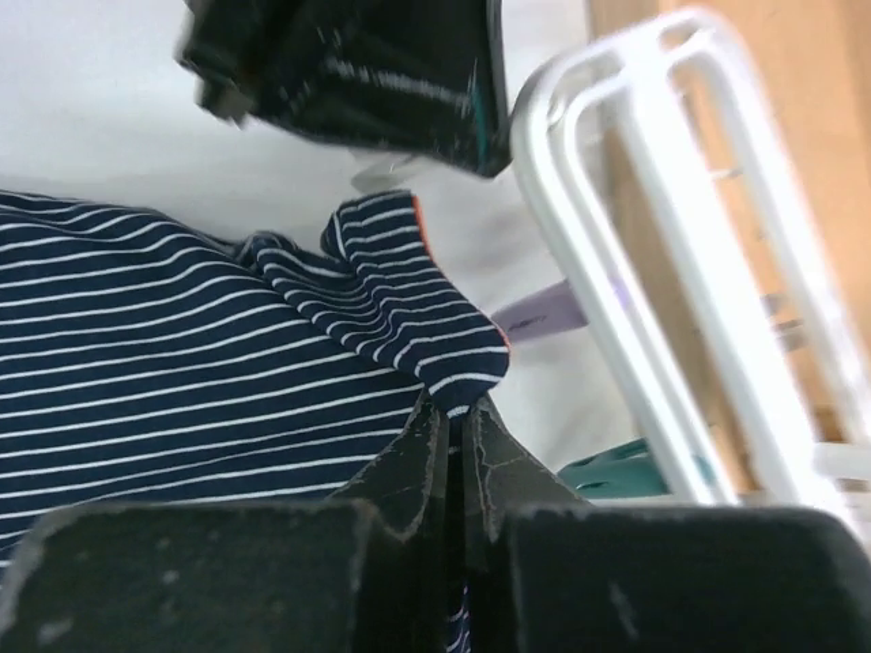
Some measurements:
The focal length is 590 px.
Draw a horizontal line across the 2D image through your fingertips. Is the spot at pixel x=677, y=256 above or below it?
In the 2D image, the spot at pixel x=677, y=256 is above the fingertips.
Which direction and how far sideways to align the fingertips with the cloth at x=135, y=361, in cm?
About 11.9 centimeters to the left.
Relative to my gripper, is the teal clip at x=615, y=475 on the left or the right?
Right, as far as I can tell.
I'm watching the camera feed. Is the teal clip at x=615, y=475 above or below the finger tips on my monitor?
In the picture, the teal clip at x=615, y=475 is below the finger tips.
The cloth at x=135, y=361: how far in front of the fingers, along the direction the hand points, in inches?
Approx. 1.8 inches.
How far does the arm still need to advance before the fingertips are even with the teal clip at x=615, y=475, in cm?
Roughly 1.8 centimeters ahead of the tips.
